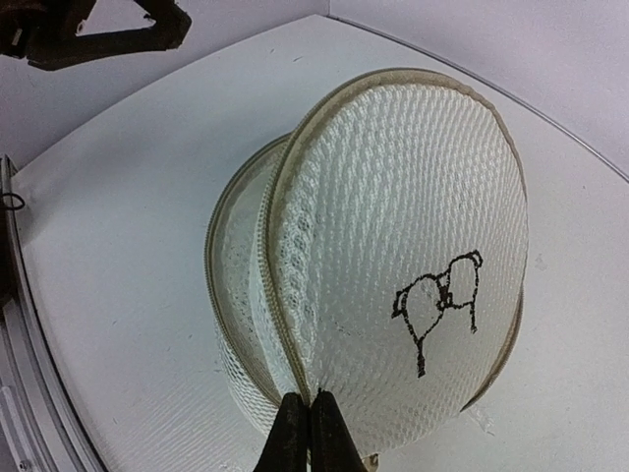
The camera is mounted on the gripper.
<question>depth from camera for the surface at <357, 53>
a) 2596 mm
b) 528 mm
c) 1527 mm
d) 898 mm</question>
<answer>b</answer>
<question>Depth estimate for the surface at <104, 228>, please.
a) 614 mm
b) 103 mm
c) 187 mm
d) 339 mm</question>
<answer>d</answer>
<question>Estimate, in the real 3D scene, the distance from the surface at <357, 53> to the surface at <509, 212>.
a) 507 mm
b) 936 mm</question>
<answer>a</answer>
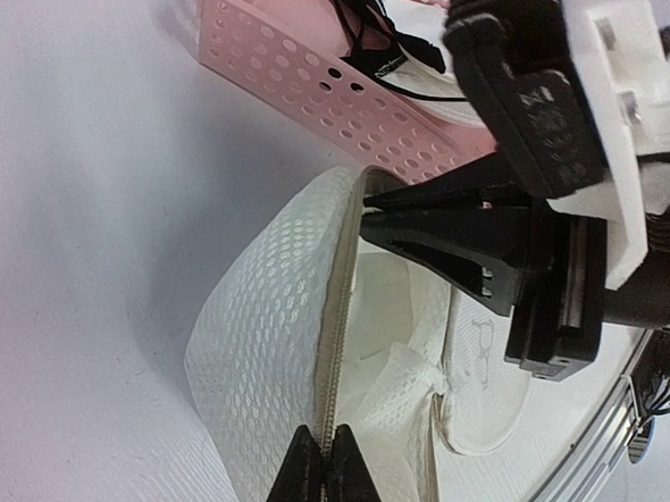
<question>depth from camera for the surface at <61, 80>
a) 93 mm
b) 199 mm
c) 43 mm
d) 426 mm</question>
<answer>b</answer>
<question>Depth estimate for the surface at <499, 122>, please.
a) 134 mm
b) 250 mm
c) 72 mm
d) 38 mm</question>
<answer>c</answer>
<question>Estimate, in the real 3D scene, the distance from the surface at <23, 306> to the surface at <545, 158>.
a) 1092 mm
b) 254 mm
c) 413 mm
d) 672 mm</question>
<answer>b</answer>
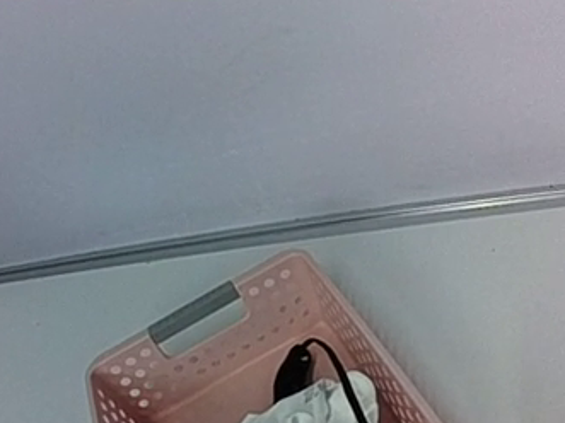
<question>depth from camera for the surface at <69, 309>
a) 1458 mm
b) 674 mm</question>
<answer>b</answer>
<question>Depth estimate for the surface at <16, 251>, please.
a) 385 mm
b) 3868 mm
c) 1793 mm
d) 831 mm</question>
<answer>d</answer>
<question>Estimate, in the real 3D scene, the distance from the surface at <390, 156> to the surface at <144, 48>.
a) 277 mm
b) 459 mm</question>
<answer>a</answer>
